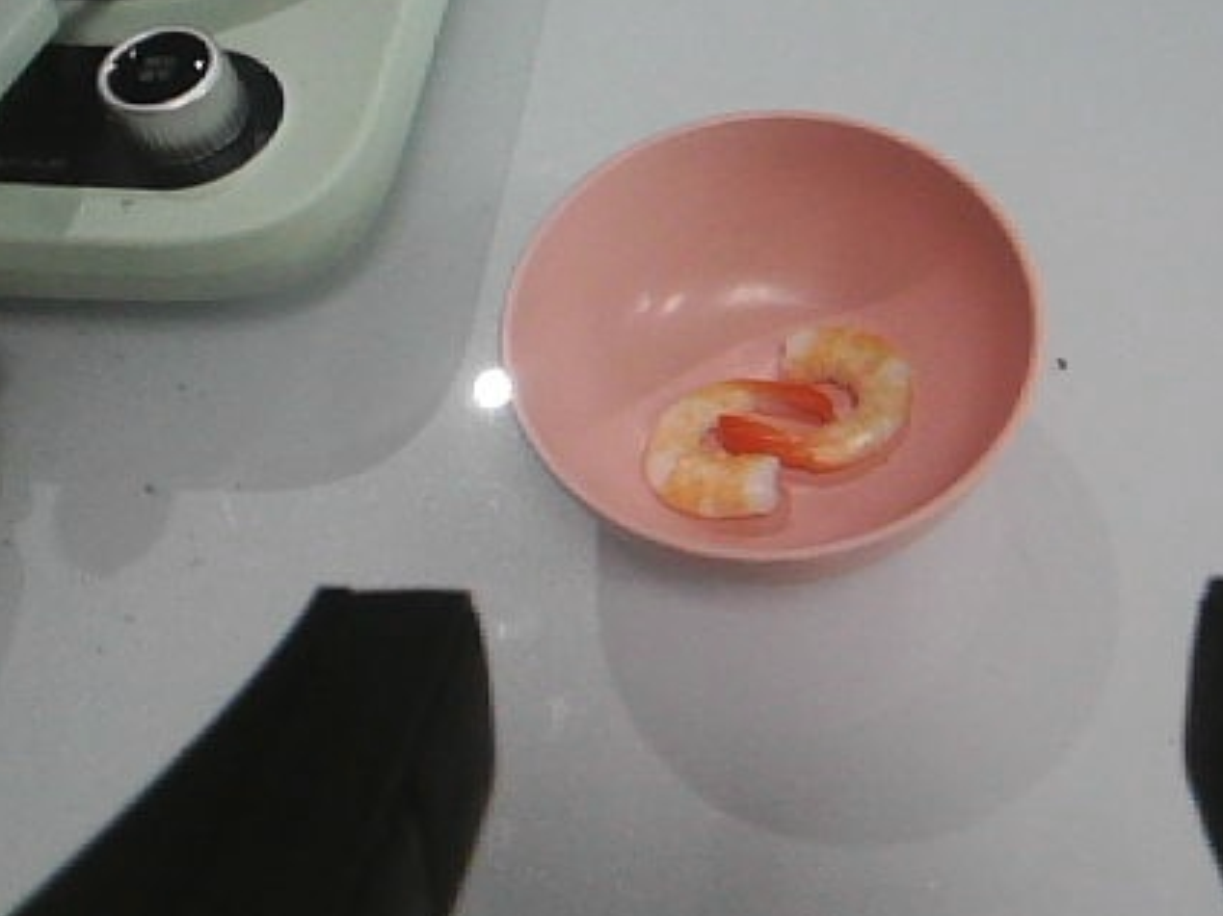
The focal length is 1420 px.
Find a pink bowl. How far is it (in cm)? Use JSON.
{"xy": [732, 232], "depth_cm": 40.8}
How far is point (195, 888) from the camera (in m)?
0.078
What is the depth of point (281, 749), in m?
0.089
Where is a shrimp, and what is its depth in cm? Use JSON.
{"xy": [848, 356], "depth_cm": 40.4}
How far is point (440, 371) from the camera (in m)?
0.420
